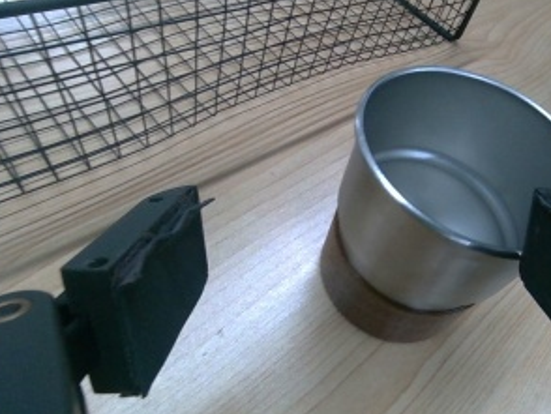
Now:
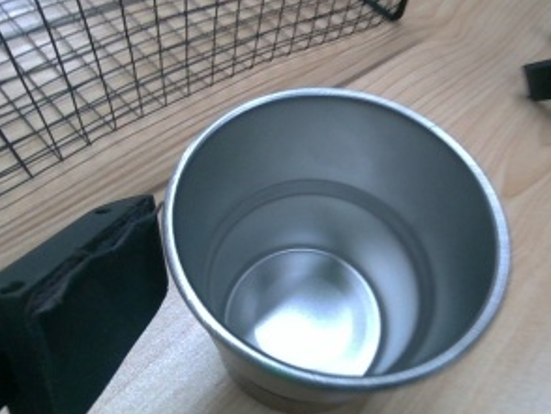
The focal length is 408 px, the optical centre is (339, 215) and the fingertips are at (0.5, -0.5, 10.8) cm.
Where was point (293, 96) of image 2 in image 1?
[422, 71]
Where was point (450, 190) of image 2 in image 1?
[540, 155]
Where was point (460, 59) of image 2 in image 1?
[510, 77]
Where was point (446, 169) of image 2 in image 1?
[540, 138]
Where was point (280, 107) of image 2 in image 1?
[412, 80]
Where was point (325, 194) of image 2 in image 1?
[421, 162]
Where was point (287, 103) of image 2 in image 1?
[418, 77]
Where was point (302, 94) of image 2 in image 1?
[428, 71]
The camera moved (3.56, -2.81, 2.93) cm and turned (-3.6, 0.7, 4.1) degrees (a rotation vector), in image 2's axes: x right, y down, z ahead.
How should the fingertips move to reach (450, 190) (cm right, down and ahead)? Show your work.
Match in image 1: (540, 155)
Lens distortion: small
Without the rotation = (540, 155) rotated by (3.6, -0.7, -4.1) degrees = (531, 115)
Shift in x = 531 - 450 = 81 px
Pixels from centre = 531 - 339 = 192 px
Depth = (focal length * move right - pixels from centre * move ahead) / shift = (408 * 3.56 - 192 * 2.93) / 81 = (1452.48 - 562.56) / 81 = 889.92 / 81 = 11.0 cm
Right of the camera = (x - centre x) * depth / focal length = (450 - 339) * 11.0 / 408 = 3.0 cm
Down from the camera = (y - centre y) * depth / focal length = (190 - 215) * 11.0 / 408 = -0.7 cm
From the fingertips = (right, down, depth) - fingertips = (3.0, -0.7, 11.0) - (0.5, -0.5, 10.8) = (2.5, -0.2, 0.2) cm
Between the fingers? maybe
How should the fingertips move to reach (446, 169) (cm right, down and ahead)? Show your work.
Match in image 1: (540, 138)
Lens distortion: small
Without the rotation = (540, 138) rotated by (3.6, -0.7, -4.1) degrees = (530, 97)
Shift in x = 530 - 446 = 84 px
Pixels from centre = 530 - 339 = 191 px
Depth = (focal length * move right - pixels from centre * move ahead) / shift = (408 * 3.56 - 191 * 2.93) / 84 = (1452.48 - 559.63) / 84 = 892.85 / 84 = 10.6 cm
Right of the camera = (x - centre x) * depth / focal length = (446 - 339) * 10.6 / 408 = 2.8 cm
Down from the camera = (y - centre y) * depth / focal length = (169 - 215) * 10.6 / 408 = -1.2 cm
From the fingertips = (right, down, depth) - fingertips = (2.8, -1.2, 10.6) - (0.5, -0.5, 10.8) = (2.3, -0.7, -0.2) cm
Between the fingers? maybe
